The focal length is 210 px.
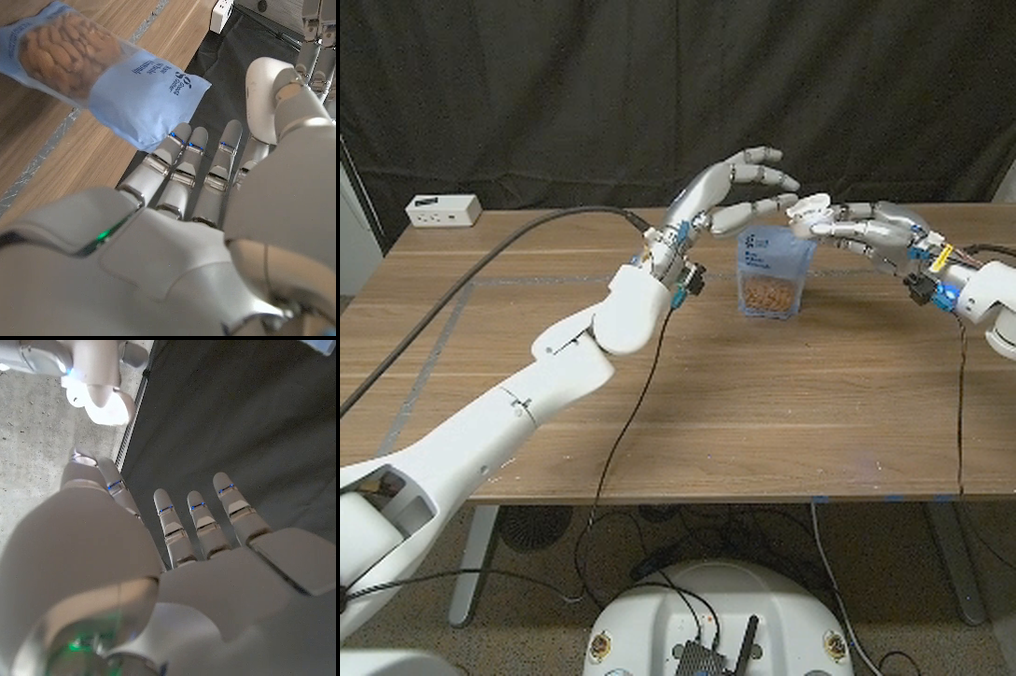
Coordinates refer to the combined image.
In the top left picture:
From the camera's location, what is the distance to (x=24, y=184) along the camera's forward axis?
32.2 centimetres

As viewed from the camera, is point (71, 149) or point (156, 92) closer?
point (156, 92)

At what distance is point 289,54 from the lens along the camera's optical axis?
88.5 centimetres

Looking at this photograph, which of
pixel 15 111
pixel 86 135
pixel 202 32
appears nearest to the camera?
pixel 15 111

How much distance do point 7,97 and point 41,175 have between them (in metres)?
0.112

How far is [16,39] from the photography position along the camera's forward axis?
0.748ft

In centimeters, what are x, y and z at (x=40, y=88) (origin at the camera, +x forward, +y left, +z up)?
(22.9, 11.1, 6.7)

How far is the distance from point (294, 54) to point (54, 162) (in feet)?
3.460

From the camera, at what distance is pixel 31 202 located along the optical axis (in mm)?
344

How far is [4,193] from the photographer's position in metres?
0.300

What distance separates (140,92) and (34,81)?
0.095 metres

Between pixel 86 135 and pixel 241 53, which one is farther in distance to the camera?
pixel 241 53

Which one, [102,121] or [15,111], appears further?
[15,111]

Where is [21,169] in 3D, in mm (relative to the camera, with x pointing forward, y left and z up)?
(307, 172, -3)

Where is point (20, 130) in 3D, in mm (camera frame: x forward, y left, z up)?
(285, 160, 39)

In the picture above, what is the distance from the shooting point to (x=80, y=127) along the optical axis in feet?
1.226

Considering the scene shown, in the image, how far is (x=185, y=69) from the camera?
30.61 inches

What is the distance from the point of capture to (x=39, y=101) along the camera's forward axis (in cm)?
29.3

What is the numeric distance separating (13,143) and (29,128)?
2.3 centimetres

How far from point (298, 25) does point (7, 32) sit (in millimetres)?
2152

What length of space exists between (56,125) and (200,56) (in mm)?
659

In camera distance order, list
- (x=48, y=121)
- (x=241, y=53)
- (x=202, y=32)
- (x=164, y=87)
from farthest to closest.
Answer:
(x=241, y=53)
(x=202, y=32)
(x=48, y=121)
(x=164, y=87)

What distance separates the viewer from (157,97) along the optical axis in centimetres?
22.5
